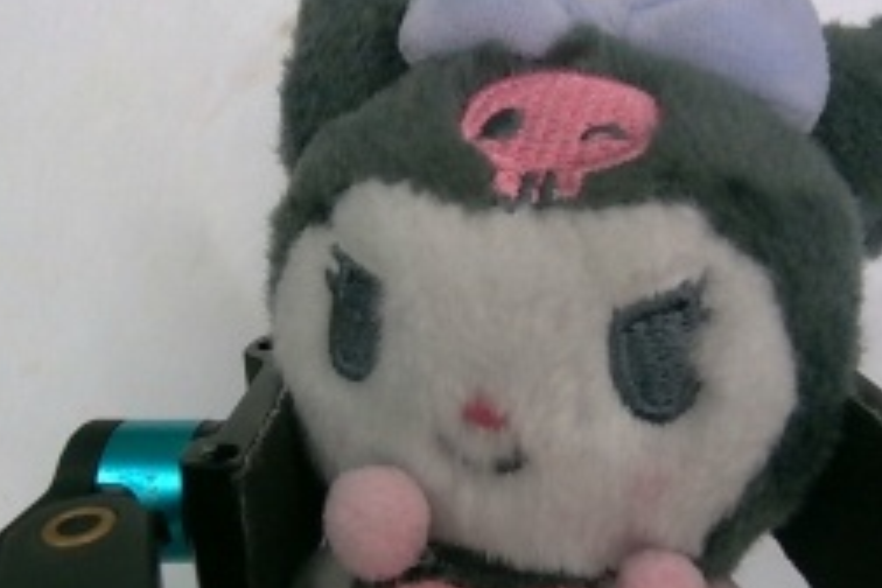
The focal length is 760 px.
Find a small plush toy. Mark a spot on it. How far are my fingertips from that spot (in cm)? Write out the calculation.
Where the fingertips would meet: pixel (521, 390), depth ≈ 11.2 cm
Small plush toy: pixel (614, 169), depth ≈ 6.3 cm
Ahead = object depth - fingertip depth = 6.3 - 11.2 = -4.9 cm
Right of the fingertips ≈ 0.4 cm
Down from the fingertips ≈ -2.1 cm
Total distance = √(ahead² + right² + down²) = √((-4.9)² + 0.4² + (-2.1)²) = 5.3 cm
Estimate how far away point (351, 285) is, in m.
0.069
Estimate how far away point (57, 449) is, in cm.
15.9
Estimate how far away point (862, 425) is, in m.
0.075
